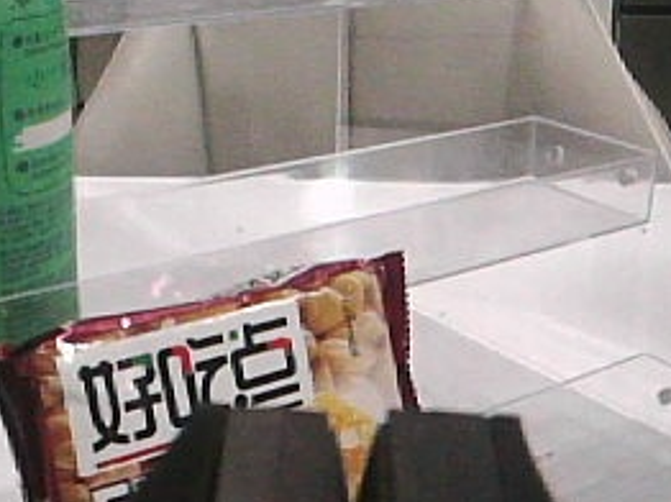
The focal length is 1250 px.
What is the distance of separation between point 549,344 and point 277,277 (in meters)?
0.294

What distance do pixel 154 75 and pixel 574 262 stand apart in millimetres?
379

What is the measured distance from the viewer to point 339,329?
0.400 meters

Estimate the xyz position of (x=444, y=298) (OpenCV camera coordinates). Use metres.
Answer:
(0.063, 0.027, 0.728)

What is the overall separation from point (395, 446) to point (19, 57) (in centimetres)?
27.8

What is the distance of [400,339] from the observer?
417 millimetres

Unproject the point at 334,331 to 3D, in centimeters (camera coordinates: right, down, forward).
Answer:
(0.0, 2.6, 39.9)

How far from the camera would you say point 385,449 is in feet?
0.347

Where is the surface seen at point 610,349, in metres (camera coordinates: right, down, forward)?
(0.145, 0.052, 0.661)

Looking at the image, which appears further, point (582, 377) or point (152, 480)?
point (582, 377)

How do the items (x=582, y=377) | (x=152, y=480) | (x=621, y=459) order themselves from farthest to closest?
1. (x=582, y=377)
2. (x=621, y=459)
3. (x=152, y=480)

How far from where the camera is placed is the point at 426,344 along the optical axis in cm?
66.7

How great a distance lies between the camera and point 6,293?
1.236 feet

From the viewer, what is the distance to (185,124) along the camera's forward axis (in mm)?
1004

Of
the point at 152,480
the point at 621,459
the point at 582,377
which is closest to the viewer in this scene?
the point at 152,480

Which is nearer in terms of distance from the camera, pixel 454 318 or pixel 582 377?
pixel 582 377

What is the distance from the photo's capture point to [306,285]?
1.301 ft

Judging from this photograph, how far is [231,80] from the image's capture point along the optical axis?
1018mm

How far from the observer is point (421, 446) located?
10.6 cm

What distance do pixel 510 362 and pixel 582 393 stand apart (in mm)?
49

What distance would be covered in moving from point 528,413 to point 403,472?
19.70 inches
